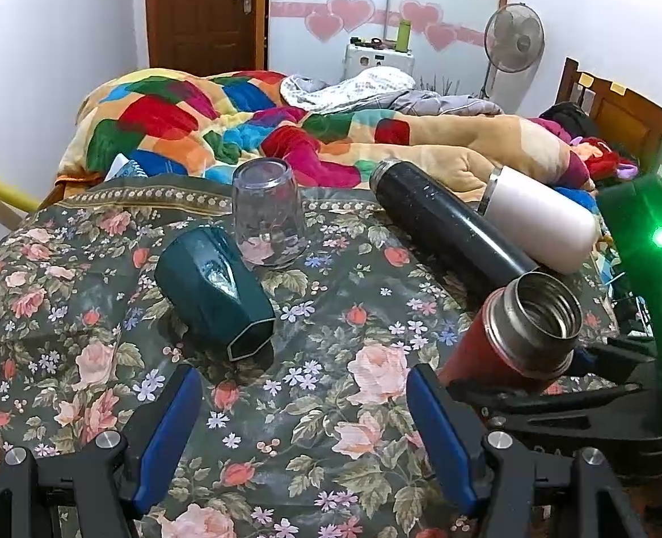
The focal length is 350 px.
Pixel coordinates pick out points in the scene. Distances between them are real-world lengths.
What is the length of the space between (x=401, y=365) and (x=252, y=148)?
0.627m

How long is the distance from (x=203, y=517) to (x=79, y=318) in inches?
9.20

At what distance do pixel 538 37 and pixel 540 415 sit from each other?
2072 mm

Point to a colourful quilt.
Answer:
(247,124)

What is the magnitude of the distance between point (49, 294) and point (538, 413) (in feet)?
1.437

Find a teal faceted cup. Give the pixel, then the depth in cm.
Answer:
(212, 295), 22.4 cm

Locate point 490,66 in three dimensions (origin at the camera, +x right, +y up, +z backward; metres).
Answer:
(0.953, 1.182, -1.643)

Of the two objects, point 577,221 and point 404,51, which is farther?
point 404,51

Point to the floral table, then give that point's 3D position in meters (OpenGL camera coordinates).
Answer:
(304,482), at (-0.015, -0.132, -0.188)

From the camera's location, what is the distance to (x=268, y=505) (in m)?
0.174

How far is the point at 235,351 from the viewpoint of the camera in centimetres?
23.3

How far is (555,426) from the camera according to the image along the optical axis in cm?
10.9

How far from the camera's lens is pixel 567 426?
105 mm

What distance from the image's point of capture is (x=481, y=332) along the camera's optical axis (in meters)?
0.158

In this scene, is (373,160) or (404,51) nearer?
(373,160)

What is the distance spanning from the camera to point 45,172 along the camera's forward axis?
115.9 centimetres

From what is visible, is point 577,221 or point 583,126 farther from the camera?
point 583,126

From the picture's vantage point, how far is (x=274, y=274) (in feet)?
1.046

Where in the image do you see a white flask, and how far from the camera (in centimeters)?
(535, 218), 32.3 centimeters

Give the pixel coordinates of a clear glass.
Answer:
(266, 221)

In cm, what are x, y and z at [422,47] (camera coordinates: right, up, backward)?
(59.6, 137.9, -181.0)

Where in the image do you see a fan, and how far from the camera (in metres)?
(513, 38), 1.324 metres

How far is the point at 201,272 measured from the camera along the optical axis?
229mm
